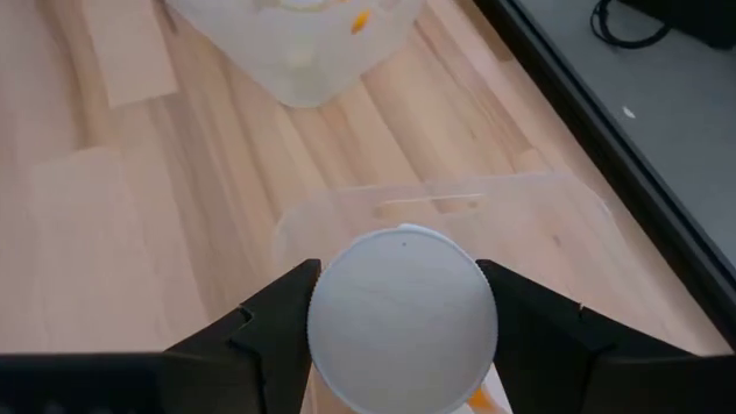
- camera range gap point <595, 25> over point <672, 226>: 145.2 centimeters
- farther target (point <241, 131>, point <475, 312>): Point <241, 131>
- point <262, 322>-to-point <26, 100> depth gap: 15.8 centimeters
- viewer distance to point <464, 137>: 26.4 centimeters
